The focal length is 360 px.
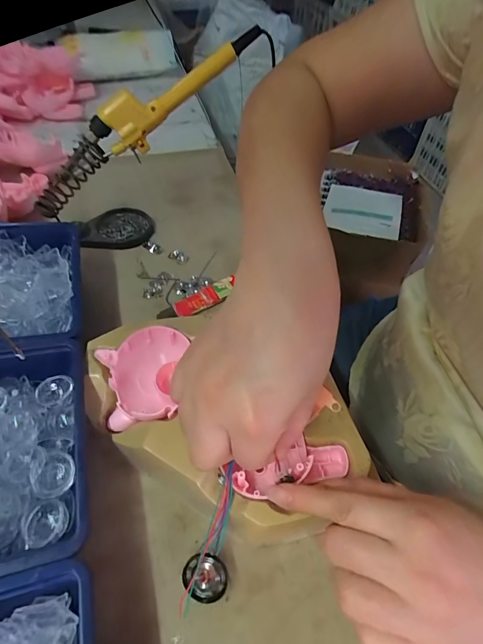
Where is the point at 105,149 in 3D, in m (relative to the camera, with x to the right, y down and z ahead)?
(-0.134, -0.170, 0.357)

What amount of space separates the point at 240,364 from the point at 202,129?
549mm

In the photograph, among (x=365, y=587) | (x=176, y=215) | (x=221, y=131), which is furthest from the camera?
(x=221, y=131)

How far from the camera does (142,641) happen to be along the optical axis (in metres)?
0.213

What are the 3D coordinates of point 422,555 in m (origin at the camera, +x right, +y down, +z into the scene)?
(0.088, 0.113, 0.175)

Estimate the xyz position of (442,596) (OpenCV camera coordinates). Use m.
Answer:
(0.093, 0.127, 0.168)

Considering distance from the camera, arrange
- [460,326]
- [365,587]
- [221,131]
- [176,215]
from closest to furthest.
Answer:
[365,587] < [460,326] < [176,215] < [221,131]

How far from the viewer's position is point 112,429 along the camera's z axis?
261 millimetres

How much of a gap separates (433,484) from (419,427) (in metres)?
0.047

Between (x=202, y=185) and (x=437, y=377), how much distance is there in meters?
0.366

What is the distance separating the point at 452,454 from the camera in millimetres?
280

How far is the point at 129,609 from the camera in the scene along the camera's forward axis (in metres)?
0.221

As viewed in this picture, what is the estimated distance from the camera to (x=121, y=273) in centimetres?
38.6

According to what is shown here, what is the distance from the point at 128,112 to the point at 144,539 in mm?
350

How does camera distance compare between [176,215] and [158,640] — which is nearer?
[158,640]

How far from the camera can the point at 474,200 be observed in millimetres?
226

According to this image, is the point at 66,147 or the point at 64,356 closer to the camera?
the point at 64,356

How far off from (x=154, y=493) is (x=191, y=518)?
3.1 centimetres

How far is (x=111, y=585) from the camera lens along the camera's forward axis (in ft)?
0.743

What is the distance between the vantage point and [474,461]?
270 mm

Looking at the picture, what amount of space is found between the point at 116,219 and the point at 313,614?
16.43 inches

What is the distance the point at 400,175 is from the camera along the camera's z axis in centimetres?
92.5
